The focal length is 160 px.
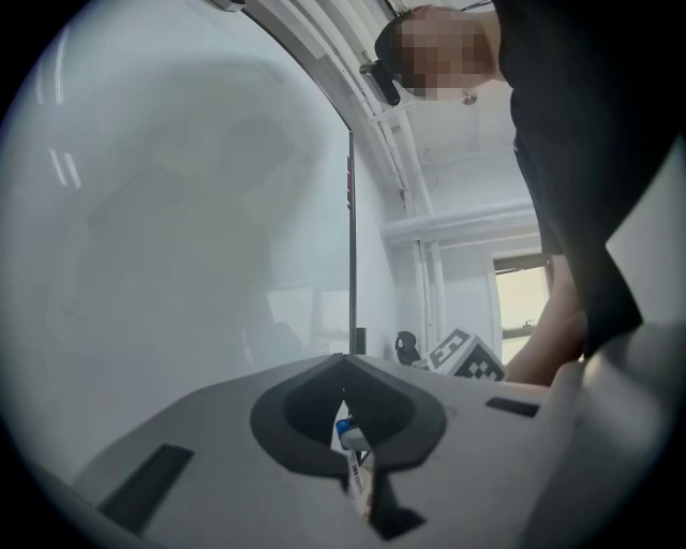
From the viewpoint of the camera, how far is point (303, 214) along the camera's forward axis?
204 mm

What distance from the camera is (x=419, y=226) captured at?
1.449 m

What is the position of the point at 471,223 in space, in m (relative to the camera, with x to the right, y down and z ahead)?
(1.171, -0.465, 1.220)

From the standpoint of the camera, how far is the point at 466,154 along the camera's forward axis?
157.9cm

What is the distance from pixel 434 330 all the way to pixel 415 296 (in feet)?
1.502

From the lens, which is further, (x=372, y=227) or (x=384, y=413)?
(x=372, y=227)

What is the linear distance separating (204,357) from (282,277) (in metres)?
0.103

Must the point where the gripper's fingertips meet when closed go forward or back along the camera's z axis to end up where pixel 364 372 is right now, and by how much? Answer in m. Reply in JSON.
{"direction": "back", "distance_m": 0.028}

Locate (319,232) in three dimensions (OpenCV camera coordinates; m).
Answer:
(-0.034, -0.062, 0.232)

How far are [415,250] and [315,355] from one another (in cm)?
178.5

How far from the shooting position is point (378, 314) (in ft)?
4.333

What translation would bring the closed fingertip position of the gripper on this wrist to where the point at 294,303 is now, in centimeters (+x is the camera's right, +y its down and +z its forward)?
(-6.3, -2.0, 6.5)

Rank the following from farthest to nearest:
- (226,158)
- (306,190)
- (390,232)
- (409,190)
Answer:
1. (409,190)
2. (390,232)
3. (306,190)
4. (226,158)

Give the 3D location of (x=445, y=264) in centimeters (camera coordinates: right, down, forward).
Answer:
(115.1, -11.2, 164.5)

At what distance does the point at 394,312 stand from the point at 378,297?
0.562 metres

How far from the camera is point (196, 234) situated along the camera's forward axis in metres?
0.095

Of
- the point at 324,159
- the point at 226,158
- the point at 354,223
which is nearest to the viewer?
the point at 226,158

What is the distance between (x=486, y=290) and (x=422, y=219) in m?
1.003

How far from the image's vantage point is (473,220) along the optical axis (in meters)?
1.179

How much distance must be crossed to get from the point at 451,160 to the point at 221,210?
2701 millimetres

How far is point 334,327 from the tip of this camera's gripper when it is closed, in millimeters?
129

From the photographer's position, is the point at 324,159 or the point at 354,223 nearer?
the point at 324,159

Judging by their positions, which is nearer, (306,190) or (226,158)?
(226,158)

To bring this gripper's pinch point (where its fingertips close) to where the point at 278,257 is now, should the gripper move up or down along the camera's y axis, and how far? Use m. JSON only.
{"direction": "up", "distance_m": 0.071}

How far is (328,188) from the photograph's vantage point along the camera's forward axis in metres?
0.267

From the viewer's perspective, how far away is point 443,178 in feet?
5.685

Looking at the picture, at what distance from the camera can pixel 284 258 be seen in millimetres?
170
